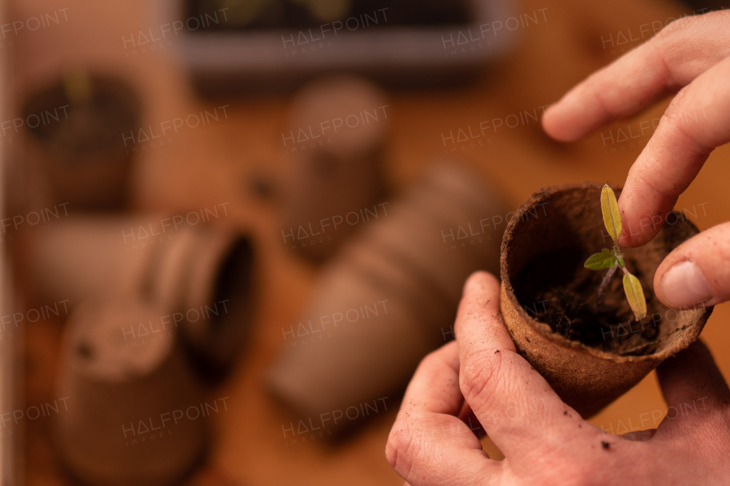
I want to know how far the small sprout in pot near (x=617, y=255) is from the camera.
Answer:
24.5 cm.
